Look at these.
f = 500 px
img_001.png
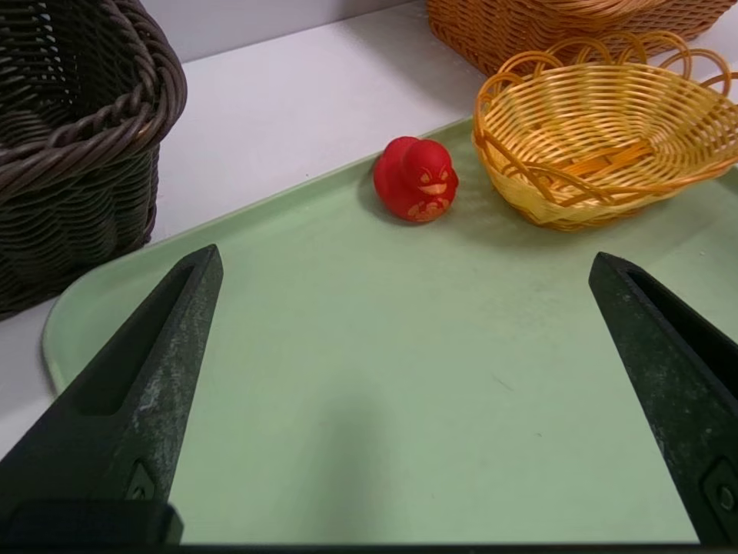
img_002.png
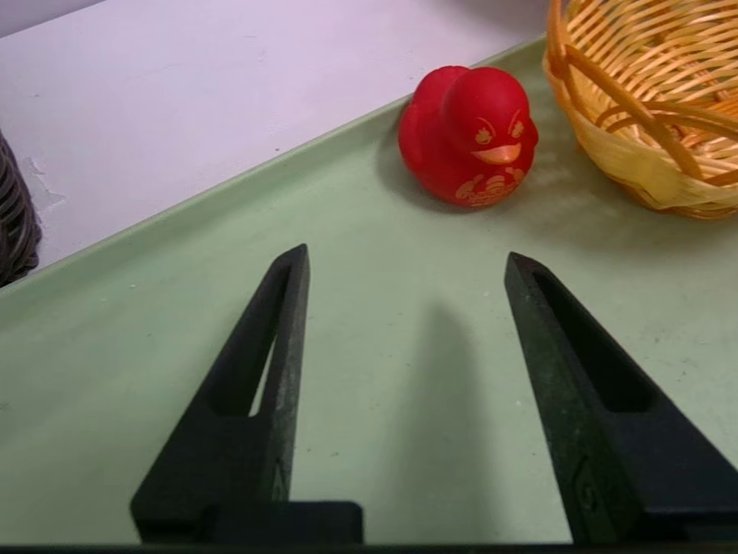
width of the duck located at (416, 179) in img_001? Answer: ~4.7 cm.
